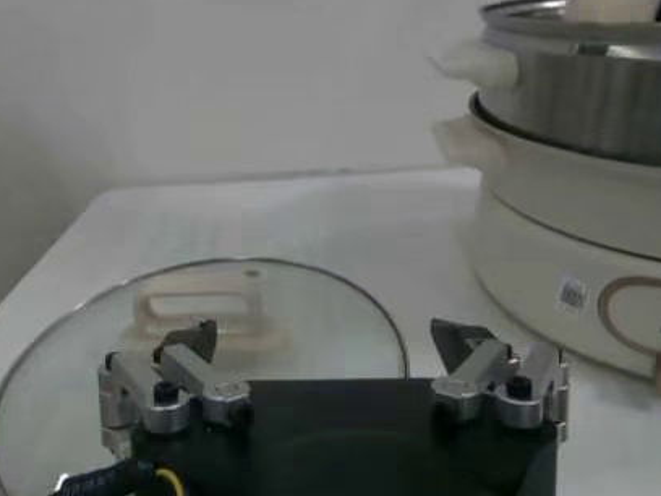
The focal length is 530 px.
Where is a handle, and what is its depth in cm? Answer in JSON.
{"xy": [467, 146], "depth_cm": 38.1}
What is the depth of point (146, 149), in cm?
69.8
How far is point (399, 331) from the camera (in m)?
0.40
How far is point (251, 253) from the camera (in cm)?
52.9
